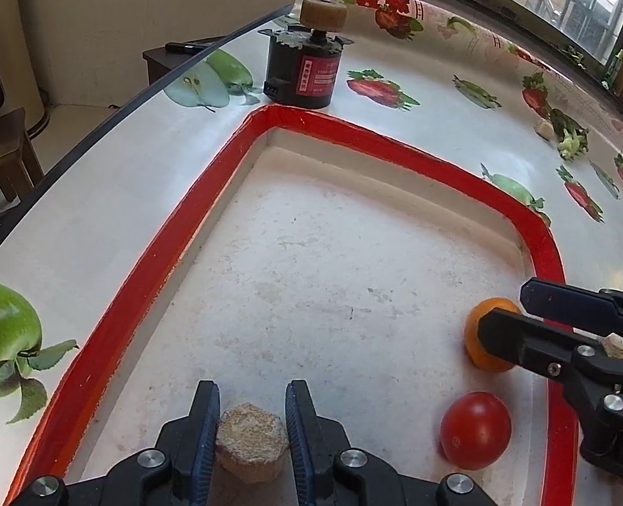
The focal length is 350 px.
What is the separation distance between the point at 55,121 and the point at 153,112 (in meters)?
1.824

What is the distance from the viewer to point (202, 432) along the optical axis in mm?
82

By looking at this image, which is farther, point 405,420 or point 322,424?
point 405,420

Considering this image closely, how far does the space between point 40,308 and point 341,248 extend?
0.147m

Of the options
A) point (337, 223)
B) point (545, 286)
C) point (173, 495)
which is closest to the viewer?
point (173, 495)

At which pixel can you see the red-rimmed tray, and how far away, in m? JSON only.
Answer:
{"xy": [131, 291], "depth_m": 0.114}

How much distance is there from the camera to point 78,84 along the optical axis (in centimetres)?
139.2

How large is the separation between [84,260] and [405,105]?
307 mm

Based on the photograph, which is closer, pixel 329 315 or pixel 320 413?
pixel 320 413

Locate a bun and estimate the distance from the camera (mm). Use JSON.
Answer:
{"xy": [251, 440], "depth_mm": 98}

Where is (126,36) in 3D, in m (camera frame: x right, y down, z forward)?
(-0.752, -1.003, 1.198)

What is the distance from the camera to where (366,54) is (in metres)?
0.404

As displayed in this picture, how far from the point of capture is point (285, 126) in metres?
0.213

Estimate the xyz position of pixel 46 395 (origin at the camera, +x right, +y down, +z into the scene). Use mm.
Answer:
(-103, 54, 102)

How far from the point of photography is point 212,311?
144 millimetres

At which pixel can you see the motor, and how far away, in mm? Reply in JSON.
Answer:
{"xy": [302, 73], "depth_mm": 247}

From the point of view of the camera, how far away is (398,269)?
0.181 meters

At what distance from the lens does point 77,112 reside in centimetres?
148.2

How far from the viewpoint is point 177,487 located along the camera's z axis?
0.063 metres

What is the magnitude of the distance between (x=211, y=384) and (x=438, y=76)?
0.473 m
